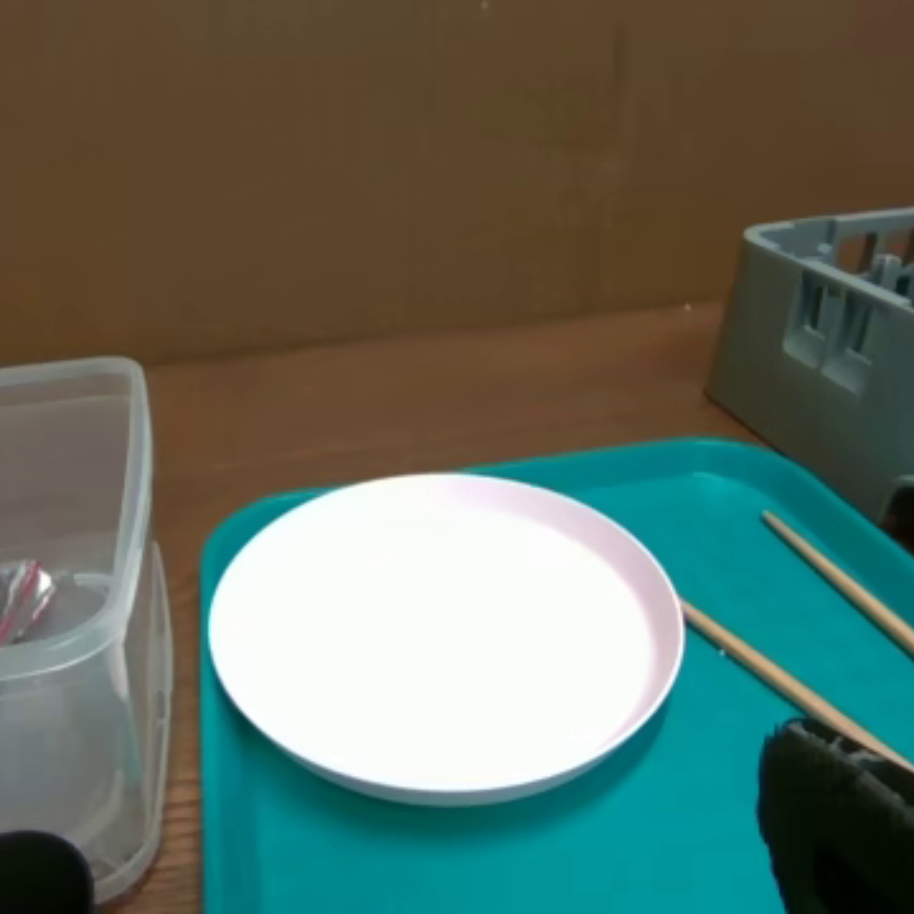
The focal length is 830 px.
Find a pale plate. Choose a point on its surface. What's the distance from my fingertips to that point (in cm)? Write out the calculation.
Where the fingertips would meet: pixel (362, 752), depth ~ 9.5 cm
Pale plate: pixel (450, 618), depth ~ 34.6 cm
Ahead = object depth - fingertip depth = 34.6 - 9.5 = 25.1 cm
Right of the fingertips ~ 3.4 cm
Down from the fingertips ~ 3.2 cm
Straight-line distance = sqrt(ahead**2 + right**2 + down**2) = sqrt(25.1**2 + 3.4**2 + 3.2**2) = 25.5 cm
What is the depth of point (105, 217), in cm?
55.0
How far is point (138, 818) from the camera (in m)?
0.249
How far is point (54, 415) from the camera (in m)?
0.348
